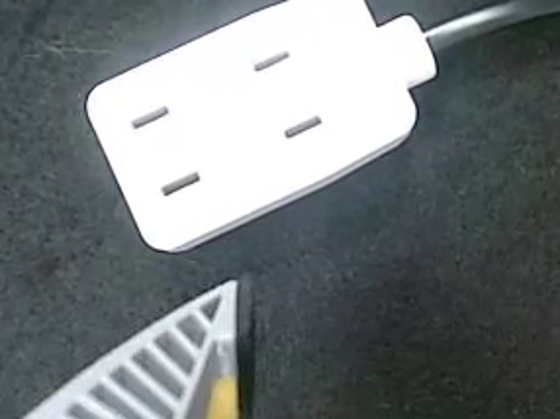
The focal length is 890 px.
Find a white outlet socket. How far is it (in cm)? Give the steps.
Location: (257, 116)
Edges: (117, 179), (428, 35)
Size in the image = sqrt((428 - 117)**2 + (179 - 35)**2) = 343 px
Real size ~ 5.7 cm
Depth = focal length * real size / size in the image = 890 * 5.7 / 343 = 14.8 cm
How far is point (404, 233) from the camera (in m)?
0.160
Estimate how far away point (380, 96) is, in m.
0.144
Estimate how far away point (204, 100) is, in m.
0.143
